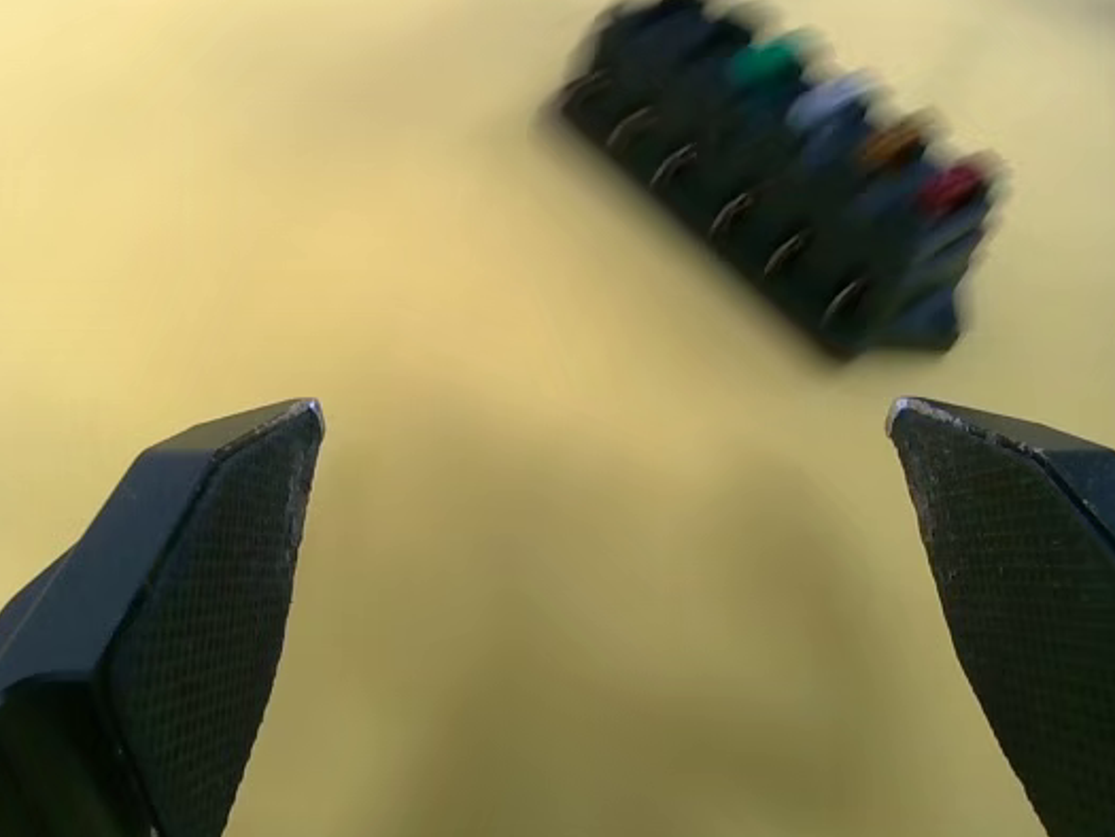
Does the fuse box surpass 10cm in width? Reply YES or NO.
NO

I'd like the distance from the camera to the fuse box. Measure in cm.
About 17.1cm

In the real world, how long is the fuse box (cm)?
About 10.0cm

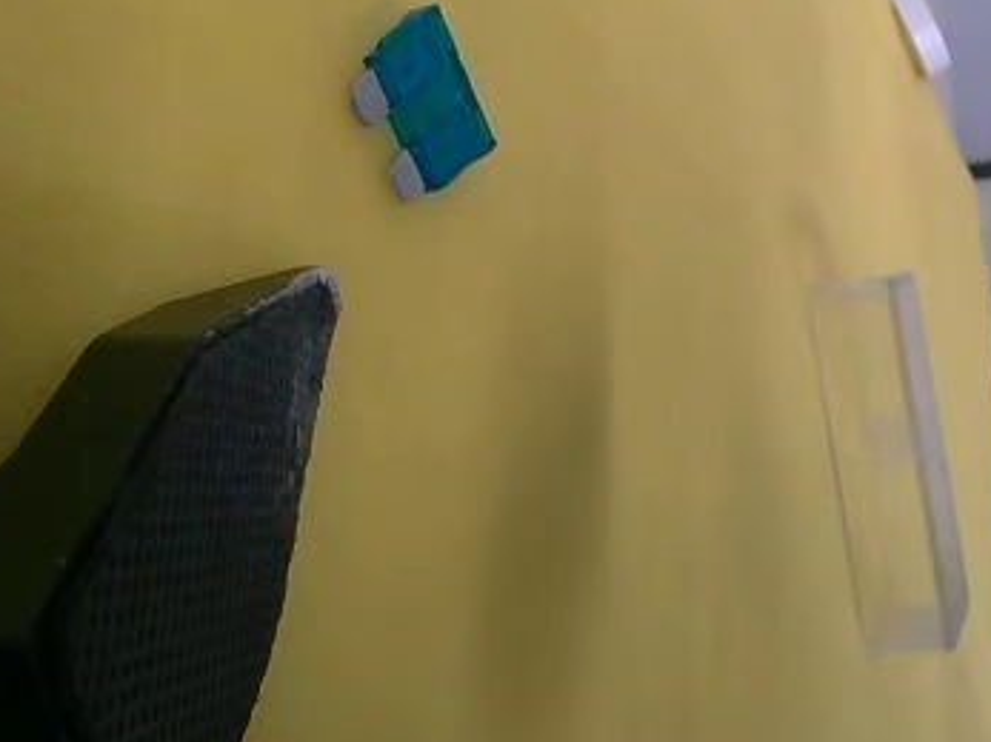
I'd like the distance from the camera to the teal fuse. Measure in cm.
About 12.3cm

